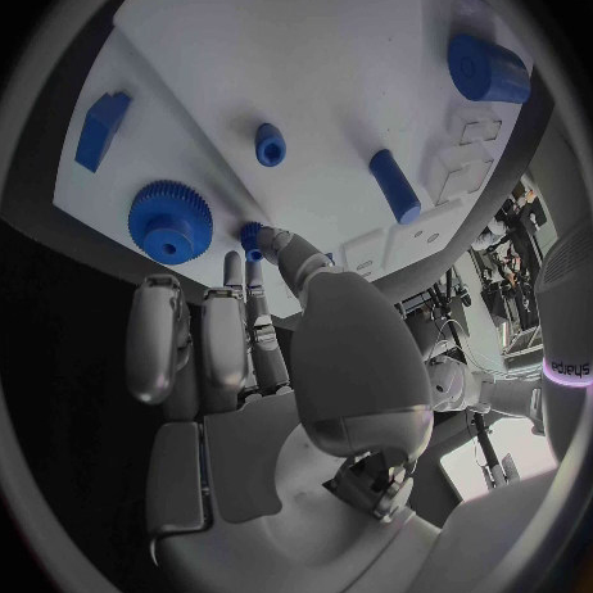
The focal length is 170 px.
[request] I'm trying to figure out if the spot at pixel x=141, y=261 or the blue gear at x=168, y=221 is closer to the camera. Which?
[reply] The blue gear at x=168, y=221.
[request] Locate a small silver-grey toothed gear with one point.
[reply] No small silver-grey toothed gear in this image.
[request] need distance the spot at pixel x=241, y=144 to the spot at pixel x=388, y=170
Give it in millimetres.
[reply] 81 millimeters.
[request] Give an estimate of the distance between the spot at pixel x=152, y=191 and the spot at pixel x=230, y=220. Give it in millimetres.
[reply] 60 millimeters.
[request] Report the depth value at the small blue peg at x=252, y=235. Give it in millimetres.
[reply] 127 millimeters.
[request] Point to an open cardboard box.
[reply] Not in this picture.
